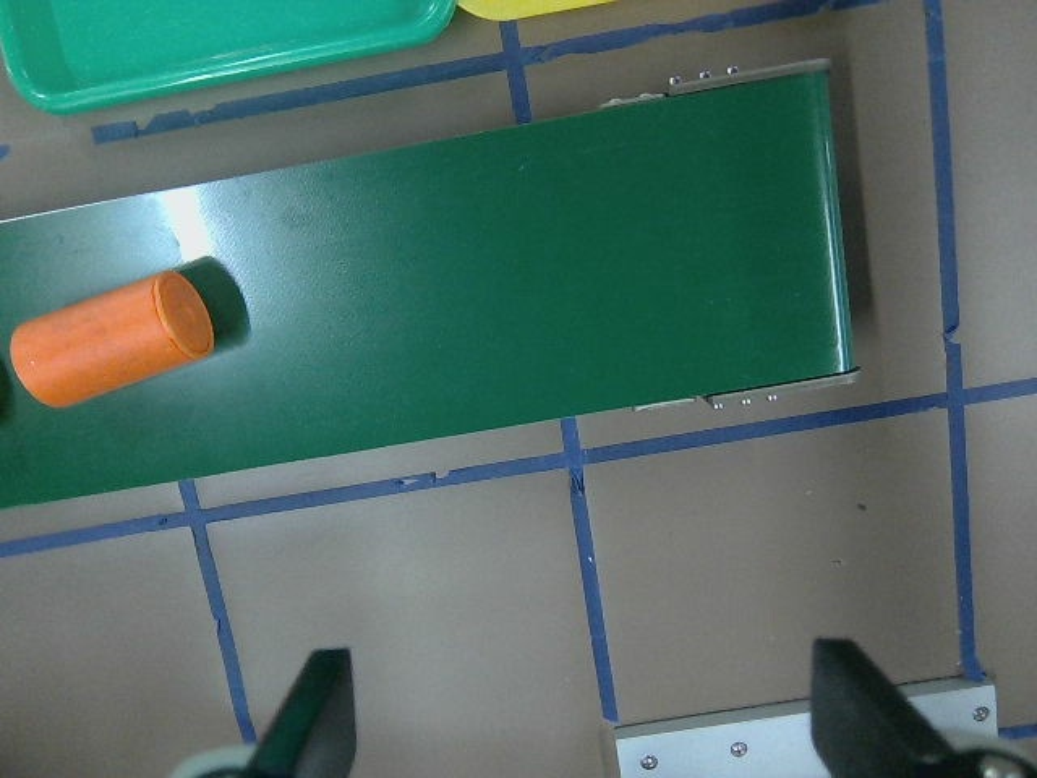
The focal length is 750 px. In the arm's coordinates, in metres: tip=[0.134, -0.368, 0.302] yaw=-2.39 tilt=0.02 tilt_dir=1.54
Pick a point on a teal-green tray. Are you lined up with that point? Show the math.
Teal-green tray: pixel (81, 55)
Going straight down, the gripper lands at: (550, 418)
Gap right in the image ≈ -0.263 m
Gap up in the image ≈ 0.217 m
Image right, in the arm's axes = (cos(yaw), sin(yaw)) = (cos(-2.39), sin(-2.39)) = (-0.731, -0.683)
Image up, in the arm's axes = (-sin(yaw), cos(yaw)) = (0.683, -0.731)
Move = gap right · image right + gap up · image up = -0.263 · (-0.731, -0.683) + 0.217 · (0.683, -0.731) = (0.340, 0.021) m
New position = tip + move = (0.134, -0.368) + (0.340, 0.021) = (0.474, -0.347) m
Length of the move = √(0.340² + 0.021²) = 0.341 m
Lined up (within 0.02 m)? 0.341 ≥ 0.02, so no
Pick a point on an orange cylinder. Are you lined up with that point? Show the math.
Orange cylinder: pixel (132, 333)
Going straight down, the gripper lands at: (550, 418)
Gap right in the image ≈ -0.202 m
Gap up in the image ≈ 0.063 m
Image right, in the arm's axes = (cos(yaw), sin(yaw)) = (cos(-2.39), sin(-2.39)) = (-0.731, -0.683)
Image up, in the arm's axes = (-sin(yaw), cos(yaw)) = (0.683, -0.731)
Move = gap right · image right + gap up · image up = -0.202 · (-0.731, -0.683) + 0.063 · (0.683, -0.731) = (0.191, 0.092) m
New position = tip + move = (0.134, -0.368) + (0.191, 0.092) = (0.325, -0.276) m
Length of the move = √(0.191² + 0.092²) = 0.212 m
Lined up (within 0.02 m)? 0.212 ≥ 0.02, so no
